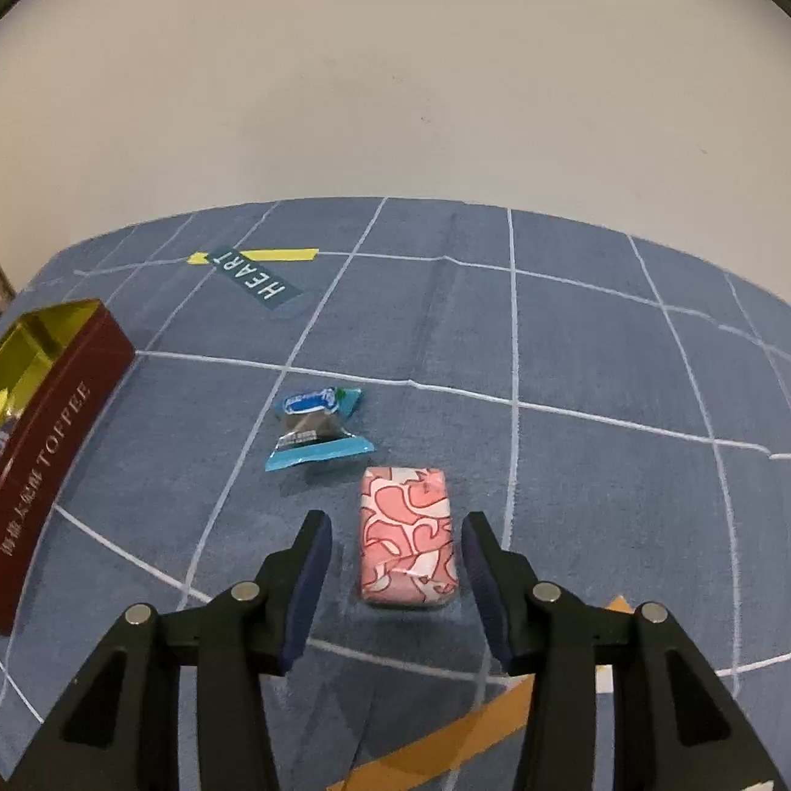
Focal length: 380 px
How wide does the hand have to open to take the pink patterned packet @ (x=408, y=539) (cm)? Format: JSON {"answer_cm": 3.2}
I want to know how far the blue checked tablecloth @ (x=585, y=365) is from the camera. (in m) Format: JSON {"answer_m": 0.194}
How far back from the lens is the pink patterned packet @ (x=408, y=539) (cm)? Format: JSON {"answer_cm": 12.0}
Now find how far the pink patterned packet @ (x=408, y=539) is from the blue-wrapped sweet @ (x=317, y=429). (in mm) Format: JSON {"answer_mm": 58}
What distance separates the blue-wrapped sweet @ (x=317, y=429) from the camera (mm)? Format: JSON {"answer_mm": 148}
